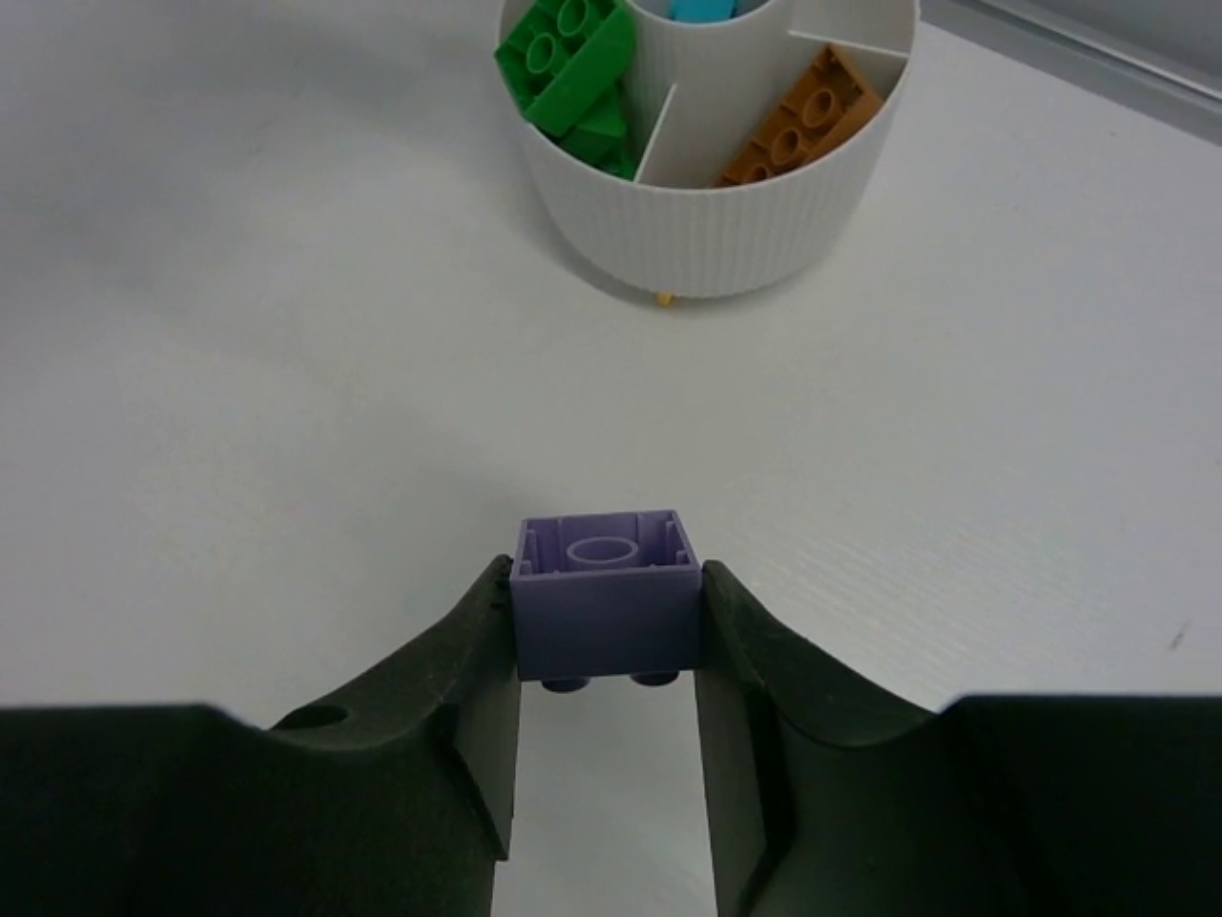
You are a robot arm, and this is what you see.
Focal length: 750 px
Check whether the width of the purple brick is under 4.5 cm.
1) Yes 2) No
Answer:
1)
